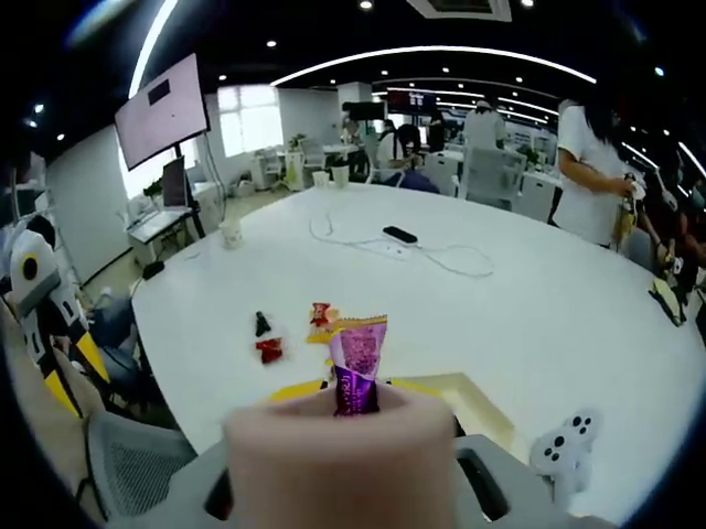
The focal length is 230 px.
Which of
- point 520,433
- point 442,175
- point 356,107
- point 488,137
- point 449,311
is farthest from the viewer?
point 356,107

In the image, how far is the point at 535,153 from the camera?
6.631ft

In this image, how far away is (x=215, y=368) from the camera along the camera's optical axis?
31.6cm

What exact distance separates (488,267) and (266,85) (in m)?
5.978

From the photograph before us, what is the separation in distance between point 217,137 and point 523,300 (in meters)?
5.305

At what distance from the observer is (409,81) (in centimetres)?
467.4

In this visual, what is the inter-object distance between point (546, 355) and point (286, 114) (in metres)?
6.173

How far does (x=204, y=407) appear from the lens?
25.4 centimetres

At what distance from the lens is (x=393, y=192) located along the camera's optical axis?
3.479 ft

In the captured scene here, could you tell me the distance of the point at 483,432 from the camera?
21.2 cm

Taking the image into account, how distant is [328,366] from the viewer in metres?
0.329

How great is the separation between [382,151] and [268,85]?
4.499 m

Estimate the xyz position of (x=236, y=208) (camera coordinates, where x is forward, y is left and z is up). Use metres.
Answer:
(3.520, 2.079, 1.113)

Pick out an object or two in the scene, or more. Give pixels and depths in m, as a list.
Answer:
- purple snack packet [357, 374]: 0.125 m

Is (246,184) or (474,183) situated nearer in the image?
(474,183)

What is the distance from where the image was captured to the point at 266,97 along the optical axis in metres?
3.947

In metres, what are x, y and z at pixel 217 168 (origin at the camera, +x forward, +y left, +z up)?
(3.799, 2.861, 2.162)

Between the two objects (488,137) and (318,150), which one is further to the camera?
(318,150)
